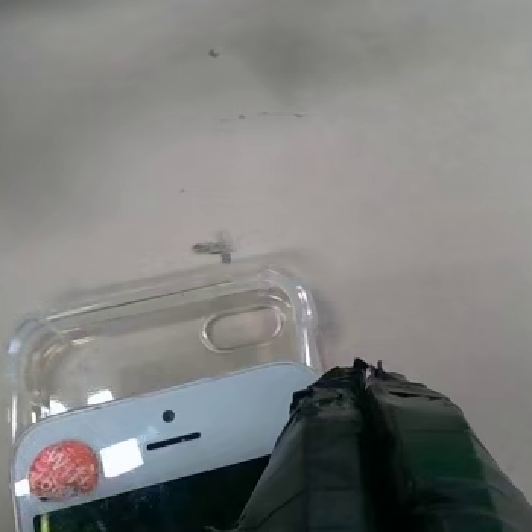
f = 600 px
[request] Which is the closer of the two, the small red sticker near (61, 471) or the case near (164, 333)?
[reply] The small red sticker
[request] Hey, how wide's the small red sticker near (61, 471)?
[reply] ~1.2 centimetres
[request] How much distance lies between the case near (164, 333) and the small red sticker near (61, 471), point to point?
[reply] ~3.6 centimetres
